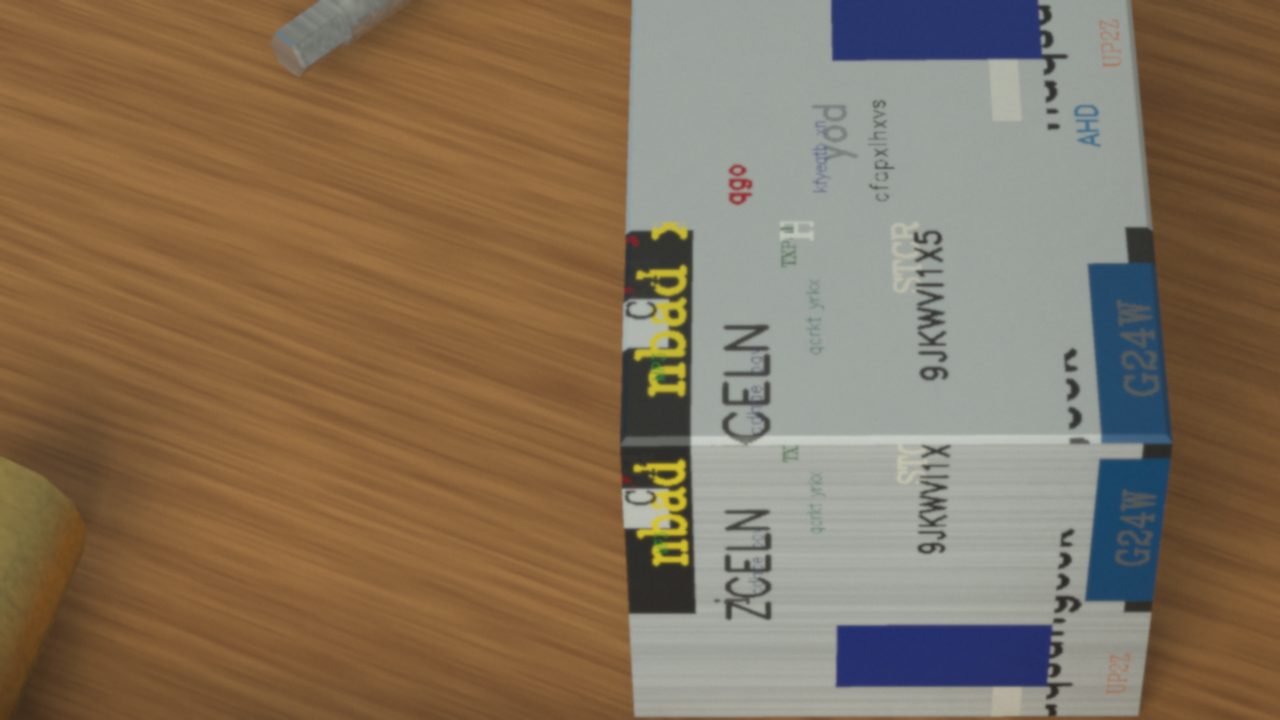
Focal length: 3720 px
Q: Looking at this photo, what's the depth of the box seen at (889, 360)?
[1] 974 mm [2] 471 mm [3] 228 mm
A: [2]
Q: Looking at this photo, what's the depth of the spot at pixel (905, 224)?
[1] 345 mm [2] 175 mm [3] 485 mm [4] 246 mm
A: [3]
Q: Looking at this photo, what's the depth of the spot at pixel (1068, 701)?
[1] 188 mm [2] 505 mm [3] 308 mm [4] 827 mm
A: [2]
Q: Looking at this photo, what's the depth of the spot at pixel (747, 516)?
[1] 103 mm [2] 221 mm [3] 475 mm
A: [3]
Q: Looking at this photo, what's the depth of the spot at pixel (350, 317)?
[1] 1309 mm [2] 559 mm [3] 855 mm
A: [2]
